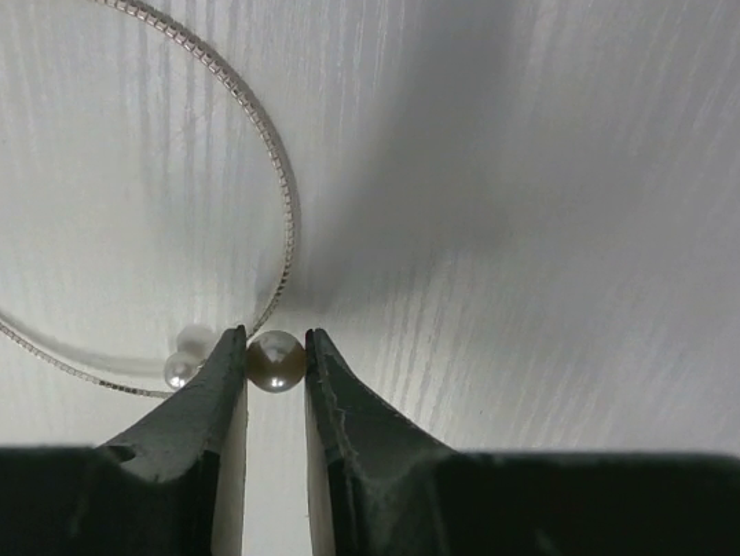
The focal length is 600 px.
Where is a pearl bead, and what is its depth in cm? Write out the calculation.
Position in the image: (275, 354)
Opposite edges: (276, 330), (276, 392)
Size in pixels = 392 - 330 = 62 px
True size ≈ 1.4 cm
Distance = focal length * true size / size in pixels = 600 * 1.4 / 62 = 13.5 cm
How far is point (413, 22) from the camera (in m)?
0.112
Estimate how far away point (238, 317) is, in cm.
16.1
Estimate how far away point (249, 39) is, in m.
0.119
